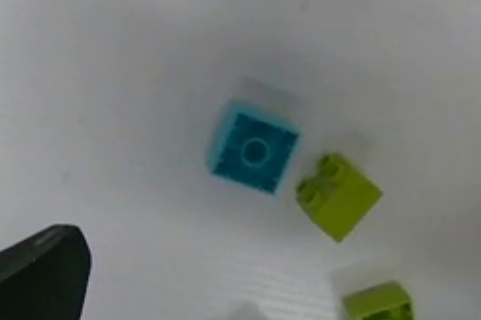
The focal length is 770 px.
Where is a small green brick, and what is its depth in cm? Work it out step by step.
Pixel: (336, 197)
Edge pixels: (312, 221), (359, 170)
Size in the image = √((359 - 312)² + (221 - 170)²) = 69 px
Actual size ≈ 3.1 cm
Depth = focal length · actual size / size in the image = 770 · 3.1 / 69 = 34.6 cm
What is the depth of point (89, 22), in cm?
33.1
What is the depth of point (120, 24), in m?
0.34
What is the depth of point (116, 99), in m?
0.34
